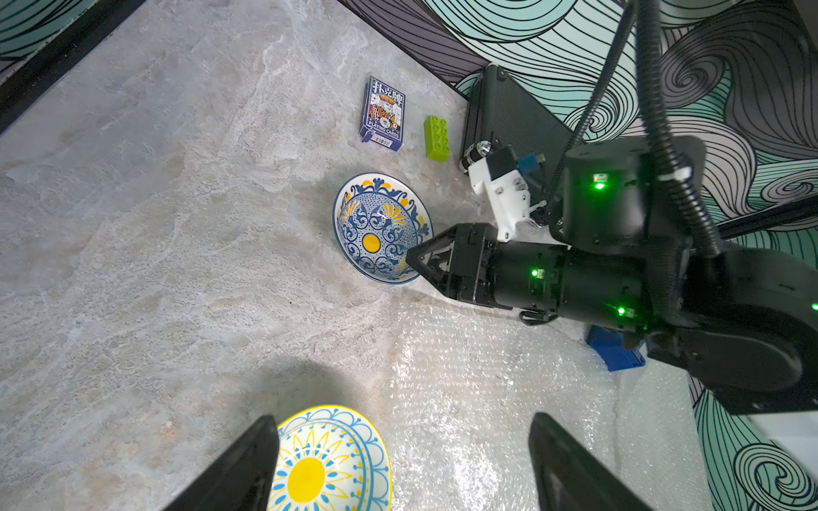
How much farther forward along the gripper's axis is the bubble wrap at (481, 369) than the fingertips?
about 0.210 metres
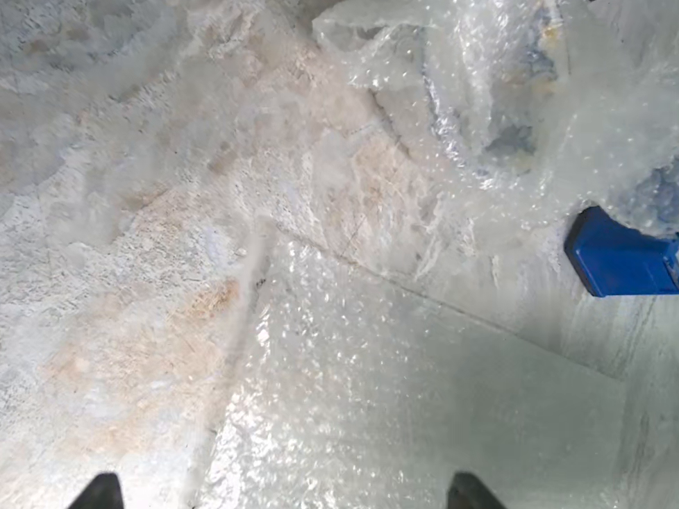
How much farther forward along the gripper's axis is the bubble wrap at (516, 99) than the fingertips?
about 0.183 metres
